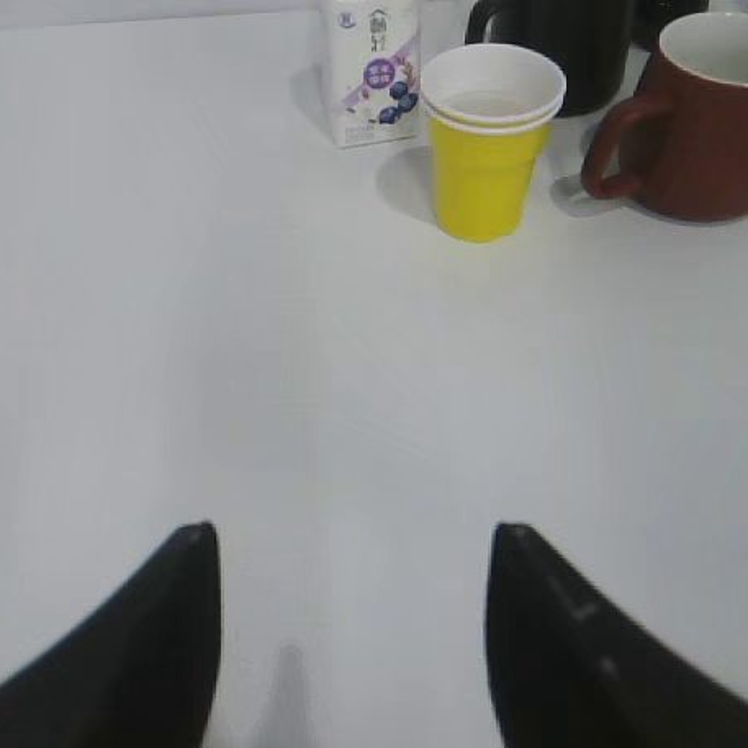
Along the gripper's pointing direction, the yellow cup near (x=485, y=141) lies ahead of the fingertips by 302 millimetres.
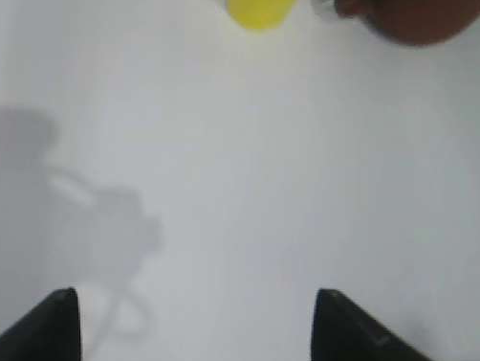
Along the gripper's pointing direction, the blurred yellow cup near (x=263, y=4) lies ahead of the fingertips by 261 millimetres.
